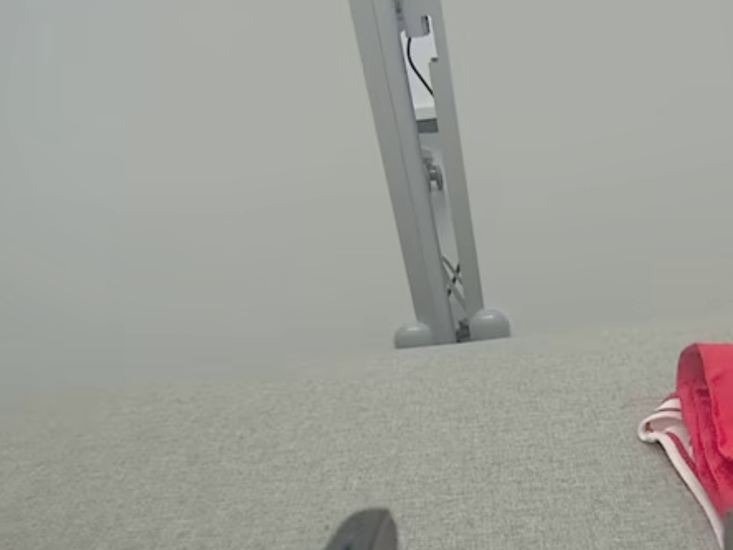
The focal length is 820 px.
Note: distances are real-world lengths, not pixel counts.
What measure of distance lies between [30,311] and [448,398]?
1.980ft

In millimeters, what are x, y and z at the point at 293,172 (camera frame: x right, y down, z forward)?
(-62, -90, 791)

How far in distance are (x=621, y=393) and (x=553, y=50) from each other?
1.472 ft

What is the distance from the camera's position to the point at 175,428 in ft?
1.33

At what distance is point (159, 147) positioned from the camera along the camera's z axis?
79.5cm

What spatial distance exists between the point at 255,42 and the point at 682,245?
426 mm

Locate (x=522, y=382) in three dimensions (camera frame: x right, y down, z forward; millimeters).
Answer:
(73, 51, 382)

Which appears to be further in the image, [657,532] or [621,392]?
[621,392]

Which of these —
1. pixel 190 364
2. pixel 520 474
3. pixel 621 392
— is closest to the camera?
pixel 520 474

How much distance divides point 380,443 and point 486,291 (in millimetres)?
488

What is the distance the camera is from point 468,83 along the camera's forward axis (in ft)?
2.45

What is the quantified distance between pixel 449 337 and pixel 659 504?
0.56 m

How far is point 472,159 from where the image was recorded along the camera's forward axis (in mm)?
772

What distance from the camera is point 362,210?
0.80 metres

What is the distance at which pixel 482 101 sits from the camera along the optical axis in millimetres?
750

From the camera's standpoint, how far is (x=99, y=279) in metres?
0.85

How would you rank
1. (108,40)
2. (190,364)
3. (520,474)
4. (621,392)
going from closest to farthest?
(520,474), (621,392), (108,40), (190,364)

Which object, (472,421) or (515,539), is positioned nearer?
(515,539)

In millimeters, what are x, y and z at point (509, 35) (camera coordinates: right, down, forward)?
(124, -205, 726)

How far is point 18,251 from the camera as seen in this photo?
84.7cm

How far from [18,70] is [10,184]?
0.10 meters

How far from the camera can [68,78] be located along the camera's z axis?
0.78m

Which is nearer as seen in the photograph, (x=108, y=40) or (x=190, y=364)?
(x=108, y=40)
